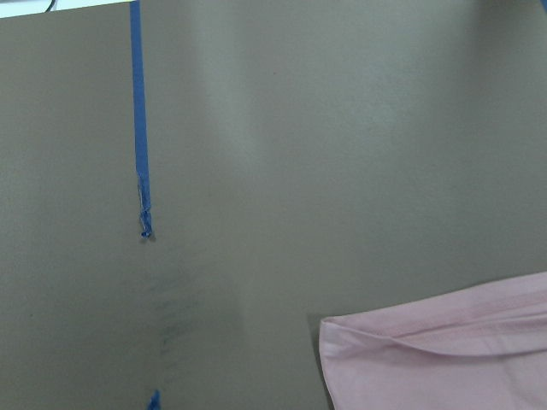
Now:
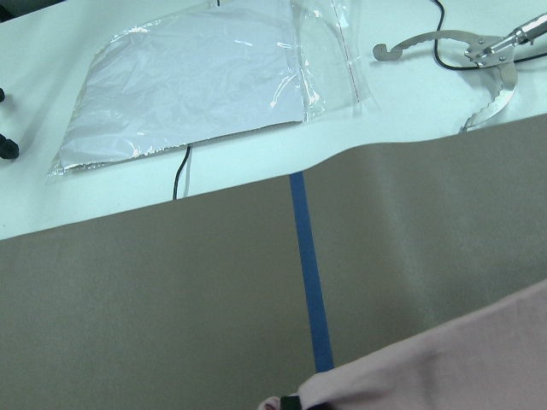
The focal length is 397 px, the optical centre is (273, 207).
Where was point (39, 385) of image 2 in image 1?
out of view
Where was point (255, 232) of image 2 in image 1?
[100, 37]
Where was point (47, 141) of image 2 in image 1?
out of view
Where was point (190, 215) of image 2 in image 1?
[49, 24]
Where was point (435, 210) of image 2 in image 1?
[223, 29]
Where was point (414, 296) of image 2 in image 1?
[201, 76]
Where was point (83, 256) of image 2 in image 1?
out of view
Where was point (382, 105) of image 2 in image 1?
out of view
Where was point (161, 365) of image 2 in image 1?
[26, 115]
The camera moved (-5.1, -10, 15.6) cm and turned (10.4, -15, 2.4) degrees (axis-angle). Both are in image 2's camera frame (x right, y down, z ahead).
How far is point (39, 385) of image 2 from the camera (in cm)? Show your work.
Match in image 1: out of view, so can't triangulate
Depth by eye: about 25.2 cm
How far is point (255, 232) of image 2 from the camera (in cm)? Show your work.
Match in image 1: (100, 37)
Lens distortion: small
Without the rotation = (100, 37) rotated by (-10.4, 15, -2.4) degrees = (215, 130)
Shift in y = 130 - 232 = -102 px
Pixels from centre = 130 - 207 = -77 px
Depth = (focal length * move down - pixels from centre * move ahead) / shift = (397 * (-10) - (-77) * 15.6) / (-102) = (-3970 - (-1201.2)) / (-102) = -2768.8 / (-102) = 27.1 cm
